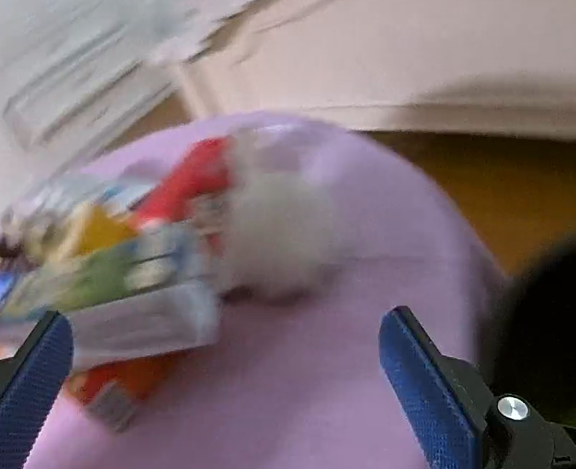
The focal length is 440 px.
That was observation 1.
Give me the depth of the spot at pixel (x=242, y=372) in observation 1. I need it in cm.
22.5 centimetres

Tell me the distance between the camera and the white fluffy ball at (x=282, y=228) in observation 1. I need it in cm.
23.5 centimetres

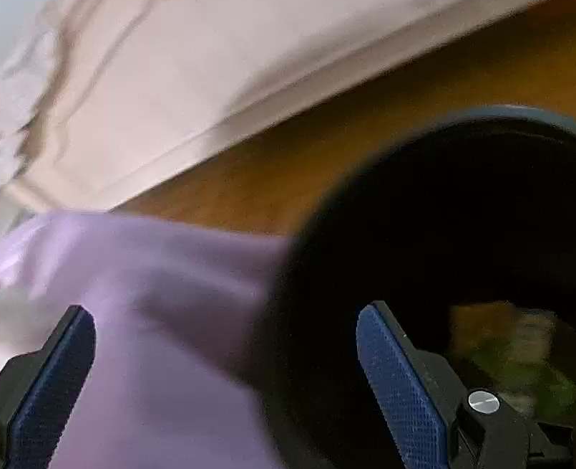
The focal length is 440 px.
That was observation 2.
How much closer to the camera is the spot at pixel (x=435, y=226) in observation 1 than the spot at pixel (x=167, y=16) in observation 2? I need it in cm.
58.5 centimetres

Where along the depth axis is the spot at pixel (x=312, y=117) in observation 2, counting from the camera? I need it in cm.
124.4 centimetres

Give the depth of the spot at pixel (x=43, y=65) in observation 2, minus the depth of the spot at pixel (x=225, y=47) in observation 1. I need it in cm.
-33.9 centimetres

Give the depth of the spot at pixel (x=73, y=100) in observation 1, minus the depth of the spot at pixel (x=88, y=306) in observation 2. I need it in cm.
187.0 centimetres

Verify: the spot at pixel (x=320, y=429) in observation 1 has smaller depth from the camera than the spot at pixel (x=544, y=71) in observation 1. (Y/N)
Y

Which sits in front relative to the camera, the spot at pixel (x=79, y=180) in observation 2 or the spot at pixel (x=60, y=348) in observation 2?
The spot at pixel (x=60, y=348) in observation 2

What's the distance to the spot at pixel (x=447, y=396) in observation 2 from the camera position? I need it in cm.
8.3 centimetres

